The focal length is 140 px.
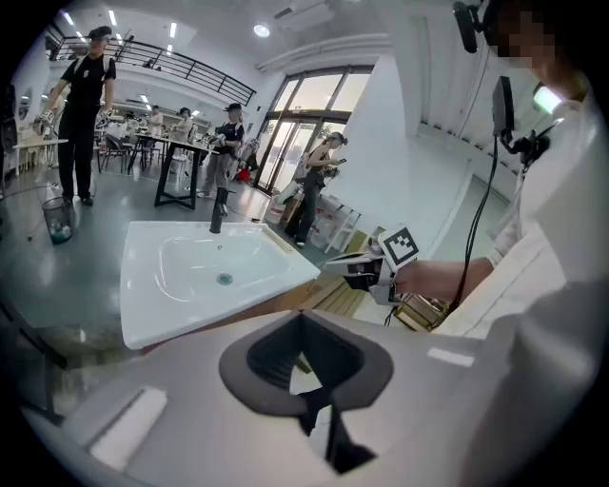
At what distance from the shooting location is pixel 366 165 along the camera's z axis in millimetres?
2215

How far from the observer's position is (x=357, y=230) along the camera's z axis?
240.7 centimetres

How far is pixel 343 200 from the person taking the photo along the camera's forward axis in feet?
8.187

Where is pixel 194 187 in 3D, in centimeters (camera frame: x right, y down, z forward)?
(-130.3, -65.5, 142.6)

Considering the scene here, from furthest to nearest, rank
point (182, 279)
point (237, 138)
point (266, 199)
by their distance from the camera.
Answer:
point (266, 199) > point (237, 138) > point (182, 279)

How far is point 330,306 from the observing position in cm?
140.3

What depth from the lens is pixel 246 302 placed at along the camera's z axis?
1.031 ft

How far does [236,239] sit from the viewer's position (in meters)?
0.546

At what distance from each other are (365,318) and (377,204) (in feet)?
5.676

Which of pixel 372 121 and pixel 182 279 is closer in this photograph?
pixel 182 279

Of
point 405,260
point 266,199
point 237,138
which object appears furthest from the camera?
point 266,199

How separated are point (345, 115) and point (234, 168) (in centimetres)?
278.7

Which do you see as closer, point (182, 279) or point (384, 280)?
point (384, 280)

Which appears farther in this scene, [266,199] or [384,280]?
[266,199]

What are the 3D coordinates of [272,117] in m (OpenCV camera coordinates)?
(-1.061, -4.328, 3.998)

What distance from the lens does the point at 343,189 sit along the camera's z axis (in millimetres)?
2491

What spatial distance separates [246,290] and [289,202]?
6.898 feet

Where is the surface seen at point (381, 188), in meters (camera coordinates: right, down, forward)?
(1.282, -0.886, 2.128)

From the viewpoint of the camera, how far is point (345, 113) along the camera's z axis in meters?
2.608

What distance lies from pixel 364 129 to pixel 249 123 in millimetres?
4286

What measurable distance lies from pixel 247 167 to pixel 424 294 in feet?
16.471

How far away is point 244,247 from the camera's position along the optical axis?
53.6 centimetres

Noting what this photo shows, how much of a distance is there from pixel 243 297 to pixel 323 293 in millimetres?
1195
